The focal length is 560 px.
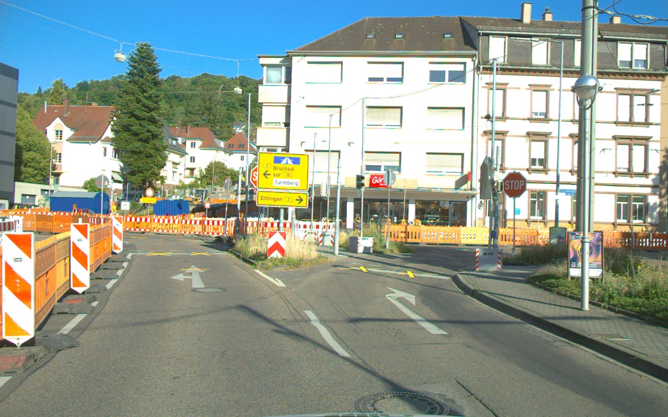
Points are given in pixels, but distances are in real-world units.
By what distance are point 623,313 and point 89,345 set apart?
7830 millimetres

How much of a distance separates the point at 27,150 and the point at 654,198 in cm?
6874

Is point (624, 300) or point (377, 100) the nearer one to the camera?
point (624, 300)

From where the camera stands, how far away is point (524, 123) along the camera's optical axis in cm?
3826

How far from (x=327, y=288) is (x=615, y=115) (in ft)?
110

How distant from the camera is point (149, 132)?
259 feet

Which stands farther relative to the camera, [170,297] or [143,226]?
[143,226]

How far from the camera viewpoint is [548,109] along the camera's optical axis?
125 ft

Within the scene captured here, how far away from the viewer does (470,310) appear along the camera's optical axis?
32.4 feet

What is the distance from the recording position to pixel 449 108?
38452 millimetres

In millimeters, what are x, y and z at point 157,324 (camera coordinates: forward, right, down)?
(8021, -2602, 1623)

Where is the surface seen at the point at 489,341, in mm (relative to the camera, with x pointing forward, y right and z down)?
(7465, 1995, 1731)

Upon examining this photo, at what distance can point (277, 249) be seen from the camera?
53.3ft

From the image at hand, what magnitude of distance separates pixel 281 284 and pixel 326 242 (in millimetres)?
14331

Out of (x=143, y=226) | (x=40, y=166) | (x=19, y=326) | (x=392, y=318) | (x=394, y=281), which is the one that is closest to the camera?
(x=19, y=326)

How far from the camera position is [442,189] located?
38117 millimetres

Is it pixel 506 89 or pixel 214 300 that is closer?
pixel 214 300

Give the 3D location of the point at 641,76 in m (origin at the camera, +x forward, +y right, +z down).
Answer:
(38.53, 20.70, -8.44)

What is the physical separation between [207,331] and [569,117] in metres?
36.1

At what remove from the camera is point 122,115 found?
79818mm

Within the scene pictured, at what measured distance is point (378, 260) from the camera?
19694 millimetres

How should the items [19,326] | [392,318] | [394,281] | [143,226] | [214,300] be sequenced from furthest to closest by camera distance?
[143,226]
[394,281]
[214,300]
[392,318]
[19,326]

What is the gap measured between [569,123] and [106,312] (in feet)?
118
